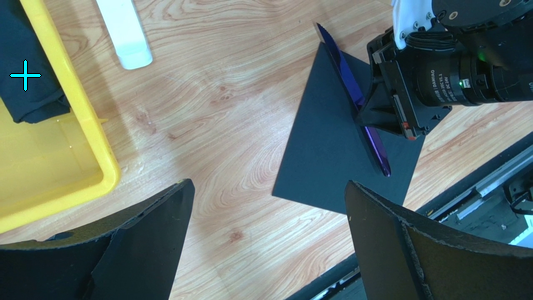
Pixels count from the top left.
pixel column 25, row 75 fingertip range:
240 millimeters
